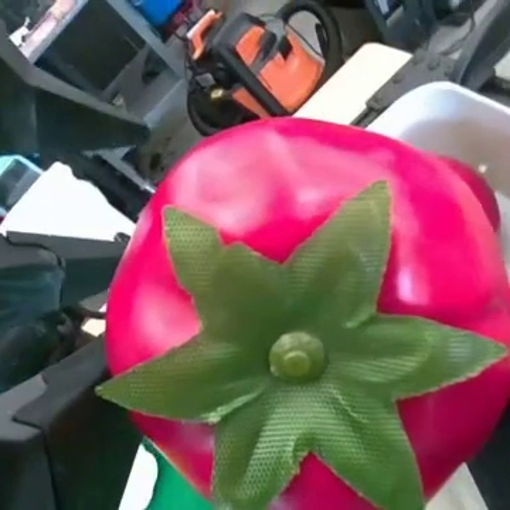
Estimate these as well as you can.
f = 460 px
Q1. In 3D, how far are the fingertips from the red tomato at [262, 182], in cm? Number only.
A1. 5.1

